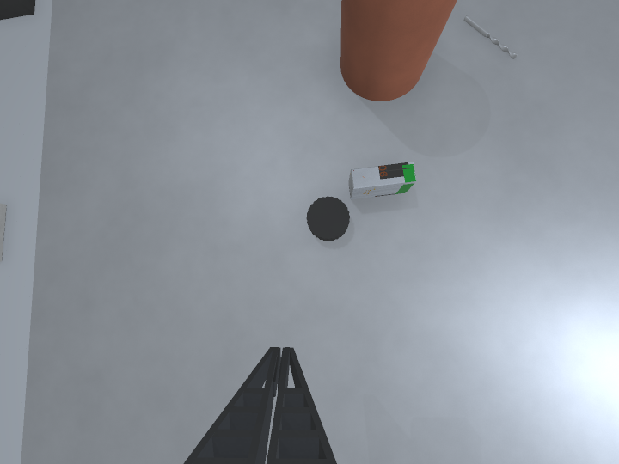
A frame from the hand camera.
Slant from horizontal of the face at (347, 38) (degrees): 89
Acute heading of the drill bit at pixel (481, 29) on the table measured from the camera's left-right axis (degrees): 48
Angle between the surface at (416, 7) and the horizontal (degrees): 89
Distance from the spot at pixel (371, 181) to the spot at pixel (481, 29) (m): 0.236
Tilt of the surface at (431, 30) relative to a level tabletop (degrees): 89
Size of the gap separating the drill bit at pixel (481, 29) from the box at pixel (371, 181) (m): 0.185
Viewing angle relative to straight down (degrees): 10
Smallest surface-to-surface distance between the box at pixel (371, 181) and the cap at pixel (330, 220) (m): 0.012
